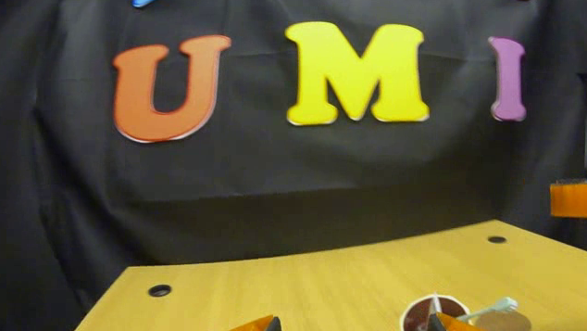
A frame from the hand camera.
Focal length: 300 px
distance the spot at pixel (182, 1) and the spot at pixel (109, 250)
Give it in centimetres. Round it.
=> ~74cm.
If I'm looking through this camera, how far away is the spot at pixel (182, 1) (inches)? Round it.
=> ~25in.
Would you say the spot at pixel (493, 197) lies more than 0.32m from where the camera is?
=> Yes.
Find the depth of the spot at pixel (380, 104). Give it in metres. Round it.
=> ~0.66m.
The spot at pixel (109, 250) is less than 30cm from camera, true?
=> No.
